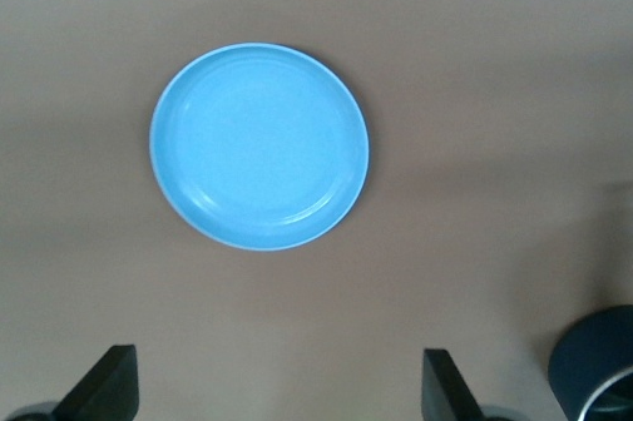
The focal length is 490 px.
Would a ruler show the blue plate as wider than 0.09 m?
[A] No [B] Yes
Answer: B
Let me know the depth of the blue plate.
[A] 0.171 m [B] 0.456 m [C] 0.279 m
Answer: B
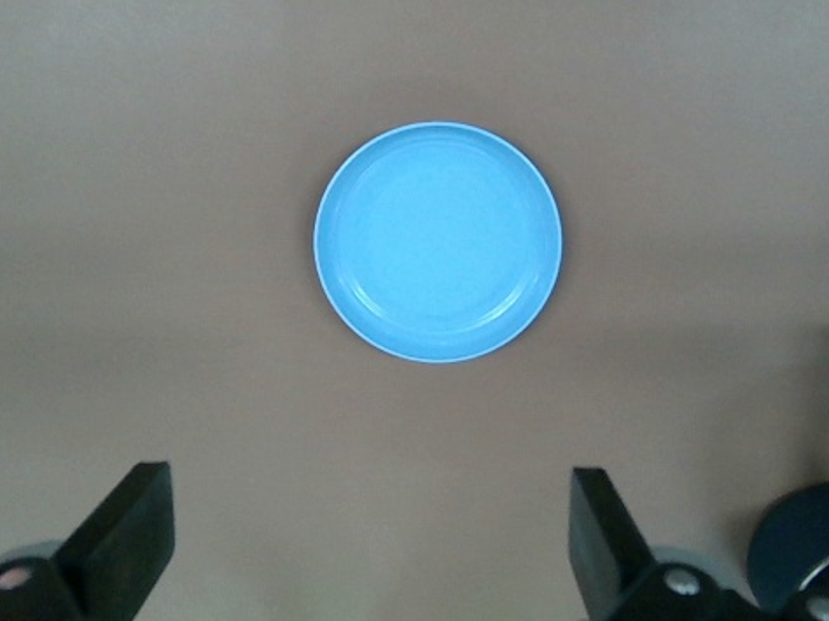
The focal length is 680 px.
Let me know the depth of the blue plate.
[A] 0.830 m [B] 1.231 m [C] 0.559 m [D] 0.377 m
Answer: C
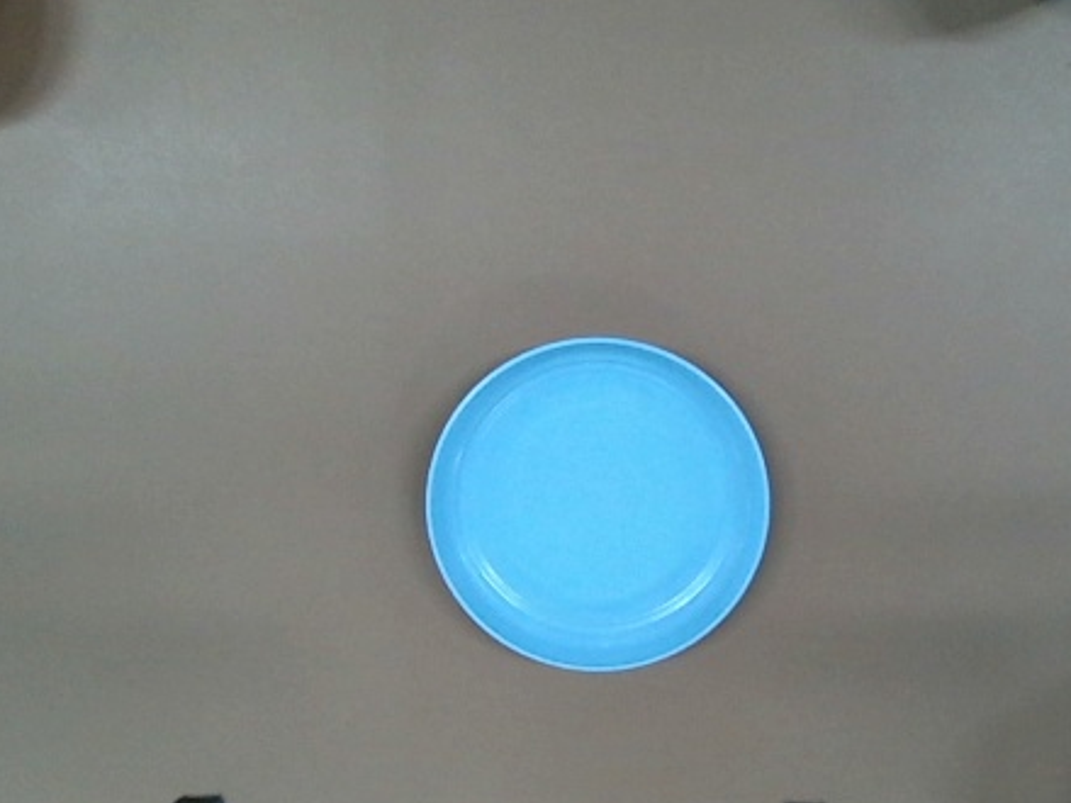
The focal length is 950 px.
Let me know the depth of the blue plate.
[A] 0.323 m [B] 0.562 m
Answer: B
